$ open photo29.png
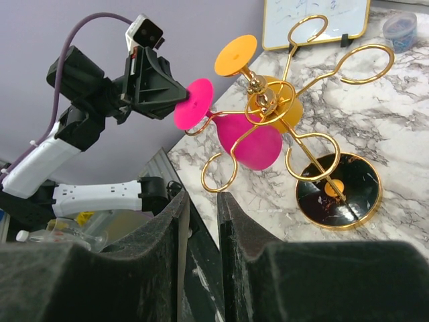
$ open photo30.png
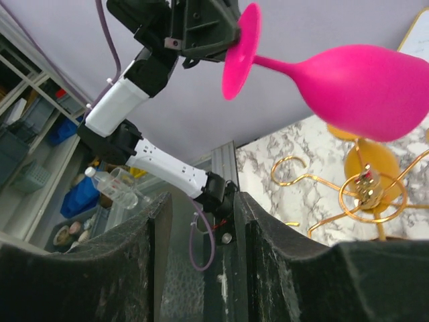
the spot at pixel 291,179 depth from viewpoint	72.7cm.
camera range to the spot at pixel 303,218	63.6cm.
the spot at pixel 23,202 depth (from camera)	220.2cm.
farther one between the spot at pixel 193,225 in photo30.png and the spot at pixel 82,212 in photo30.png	The spot at pixel 82,212 in photo30.png.
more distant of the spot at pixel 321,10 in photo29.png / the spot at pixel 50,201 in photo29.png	The spot at pixel 321,10 in photo29.png.
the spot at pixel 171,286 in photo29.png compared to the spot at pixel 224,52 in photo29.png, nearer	The spot at pixel 171,286 in photo29.png.
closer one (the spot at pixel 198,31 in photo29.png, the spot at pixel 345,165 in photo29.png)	The spot at pixel 345,165 in photo29.png.
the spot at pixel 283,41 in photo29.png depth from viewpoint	76.4cm.
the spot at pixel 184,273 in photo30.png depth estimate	71.6cm.
